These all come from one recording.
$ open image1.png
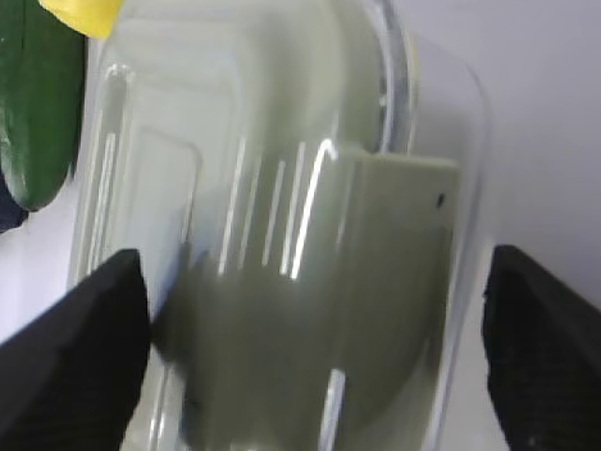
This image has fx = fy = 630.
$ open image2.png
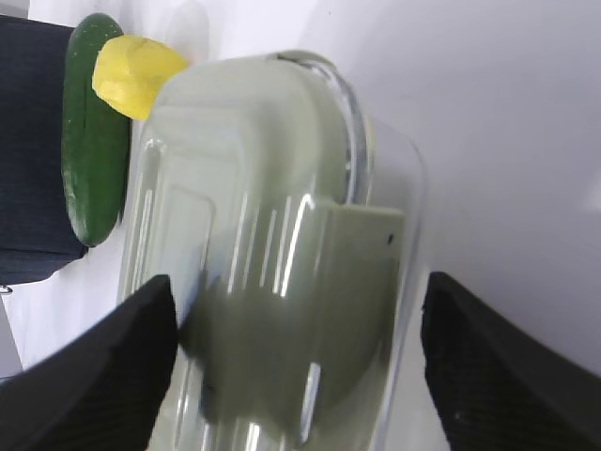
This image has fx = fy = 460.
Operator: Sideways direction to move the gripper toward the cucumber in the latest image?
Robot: left
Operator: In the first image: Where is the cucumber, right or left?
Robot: left
